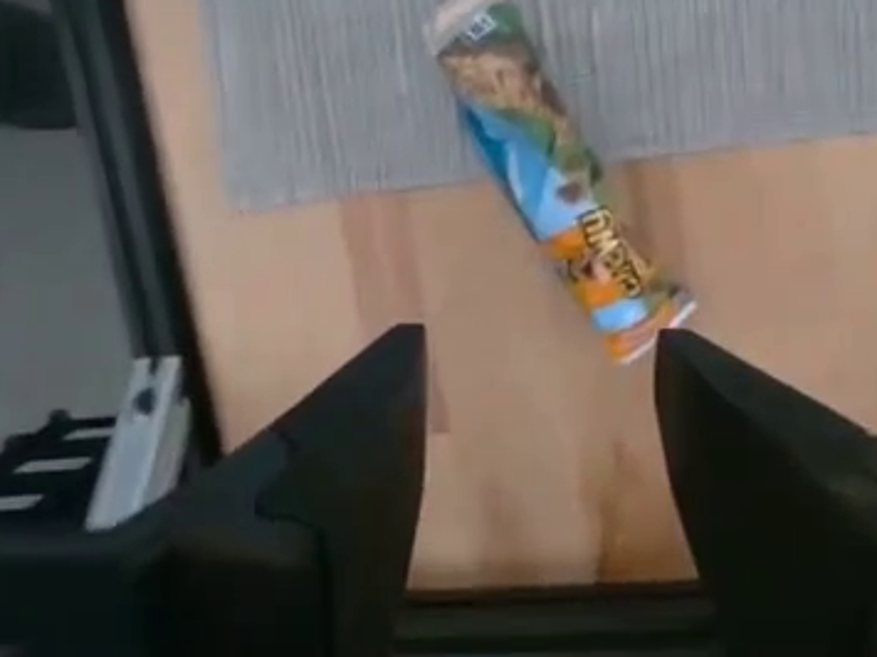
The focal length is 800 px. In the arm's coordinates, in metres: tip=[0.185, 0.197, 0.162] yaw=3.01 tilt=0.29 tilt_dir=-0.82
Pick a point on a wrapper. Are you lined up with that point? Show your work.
Wrapper: pixel (539, 159)
Going straight down, the gripper lands at: (610, 195)
Gap right in the image ≈ -0.022 m
Gap up in the image ≈ 0.011 m
Image right, in the arm's axes = (cos(yaw), sin(yaw)) = (cos(3.01), sin(3.01)) = (-0.991, 0.131)
Image up, in the arm's axes = (-sin(yaw), cos(yaw)) = (-0.131, -0.991)
Move = gap right × image right + gap up × image up = -0.022 × (-0.991, 0.131) + 0.011 × (-0.131, -0.991) = (0.020, -0.014) m
New position = tip + move = (0.185, 0.197) + (0.020, -0.014) = (0.205, 0.183) m
Distance to move = √(0.020² + (-0.014)²) = 0.024 m
Lined up (within 0.02 m)? 0.024 ≥ 0.02, so no
